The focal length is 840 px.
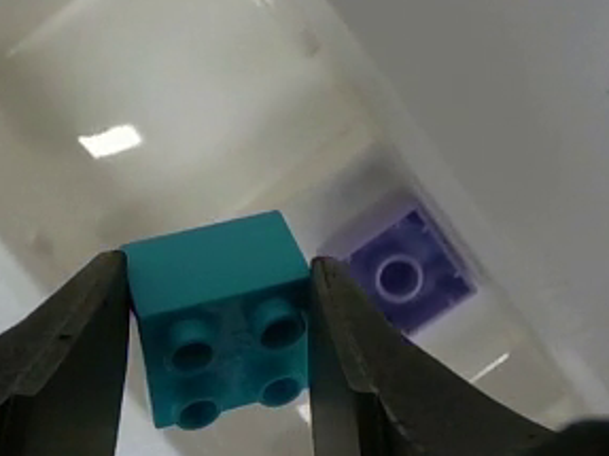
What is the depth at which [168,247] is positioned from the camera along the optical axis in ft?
0.493

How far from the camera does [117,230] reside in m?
0.249

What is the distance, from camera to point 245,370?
152 mm

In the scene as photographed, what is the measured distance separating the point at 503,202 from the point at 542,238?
0.017 m

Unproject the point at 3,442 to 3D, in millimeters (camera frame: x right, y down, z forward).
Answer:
(-27, 19, 75)

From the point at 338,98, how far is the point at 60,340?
0.514ft

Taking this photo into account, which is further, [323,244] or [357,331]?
[323,244]

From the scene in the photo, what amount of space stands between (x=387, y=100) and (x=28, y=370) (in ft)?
0.385

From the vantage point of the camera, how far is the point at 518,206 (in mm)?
260

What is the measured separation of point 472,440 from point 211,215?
0.601 ft

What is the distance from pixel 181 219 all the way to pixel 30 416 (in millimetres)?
170

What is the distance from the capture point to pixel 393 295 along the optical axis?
0.236 meters

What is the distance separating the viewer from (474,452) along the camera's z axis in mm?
70

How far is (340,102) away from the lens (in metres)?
0.245

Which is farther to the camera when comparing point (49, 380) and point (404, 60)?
point (404, 60)

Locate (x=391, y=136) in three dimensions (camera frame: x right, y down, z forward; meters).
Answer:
(0.020, -0.021, 0.192)

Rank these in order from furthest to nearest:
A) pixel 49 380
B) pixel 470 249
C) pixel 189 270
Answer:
1. pixel 470 249
2. pixel 189 270
3. pixel 49 380

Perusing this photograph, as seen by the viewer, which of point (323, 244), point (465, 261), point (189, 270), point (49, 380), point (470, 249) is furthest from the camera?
point (323, 244)

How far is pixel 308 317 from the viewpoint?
13.8 centimetres

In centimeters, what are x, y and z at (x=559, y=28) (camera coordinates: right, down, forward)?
(7.5, -5.9, 24.8)

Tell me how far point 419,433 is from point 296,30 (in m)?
0.178

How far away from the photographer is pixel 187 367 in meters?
0.145

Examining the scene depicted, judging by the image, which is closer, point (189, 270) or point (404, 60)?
point (189, 270)
